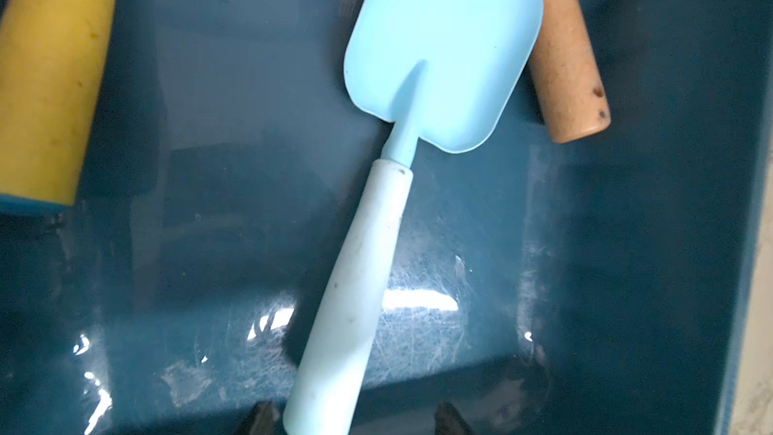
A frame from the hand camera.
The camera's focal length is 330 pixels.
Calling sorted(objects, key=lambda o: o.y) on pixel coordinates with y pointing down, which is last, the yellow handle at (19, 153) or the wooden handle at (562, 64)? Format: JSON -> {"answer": "the yellow handle"}
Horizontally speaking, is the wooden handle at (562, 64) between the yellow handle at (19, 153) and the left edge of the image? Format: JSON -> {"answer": "no"}
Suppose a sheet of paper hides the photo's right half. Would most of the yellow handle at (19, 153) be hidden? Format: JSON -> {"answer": "no"}
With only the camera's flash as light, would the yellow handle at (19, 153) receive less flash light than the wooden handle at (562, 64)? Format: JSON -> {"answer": "no"}
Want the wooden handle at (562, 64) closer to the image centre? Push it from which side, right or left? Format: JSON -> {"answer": "right"}
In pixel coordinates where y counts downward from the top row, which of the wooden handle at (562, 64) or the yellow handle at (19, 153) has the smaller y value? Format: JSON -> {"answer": "the wooden handle"}
